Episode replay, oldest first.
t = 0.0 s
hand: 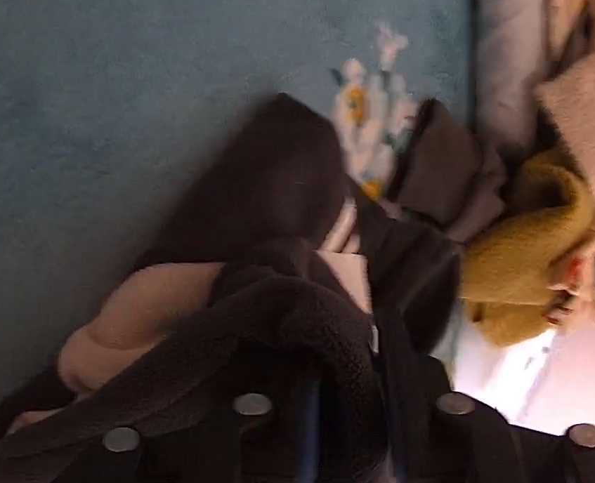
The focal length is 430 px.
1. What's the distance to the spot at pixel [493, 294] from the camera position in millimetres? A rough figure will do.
393
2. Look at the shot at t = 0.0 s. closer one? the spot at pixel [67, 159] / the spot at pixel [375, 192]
spot at pixel [67, 159]
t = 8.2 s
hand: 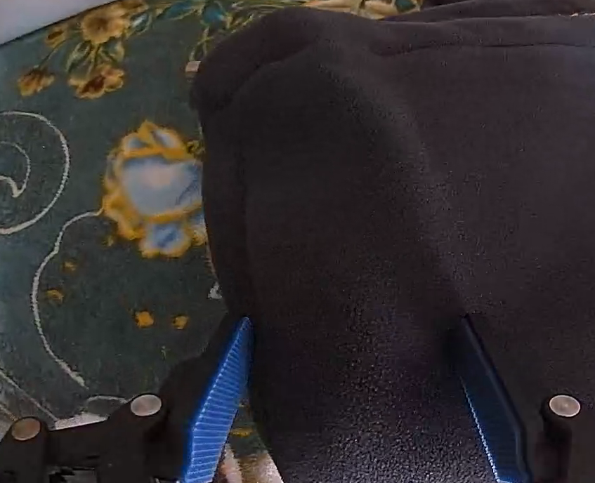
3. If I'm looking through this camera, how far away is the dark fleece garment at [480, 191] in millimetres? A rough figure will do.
119
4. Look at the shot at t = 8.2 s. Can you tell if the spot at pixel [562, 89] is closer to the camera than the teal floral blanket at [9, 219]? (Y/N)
Y.
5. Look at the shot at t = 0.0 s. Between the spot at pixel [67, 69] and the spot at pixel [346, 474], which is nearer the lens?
spot at pixel [346, 474]
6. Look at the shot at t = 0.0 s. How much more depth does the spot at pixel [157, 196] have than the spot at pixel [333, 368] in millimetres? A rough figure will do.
85
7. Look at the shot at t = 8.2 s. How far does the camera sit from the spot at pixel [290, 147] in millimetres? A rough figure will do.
119
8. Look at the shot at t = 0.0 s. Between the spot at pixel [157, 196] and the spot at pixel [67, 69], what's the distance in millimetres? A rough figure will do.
69
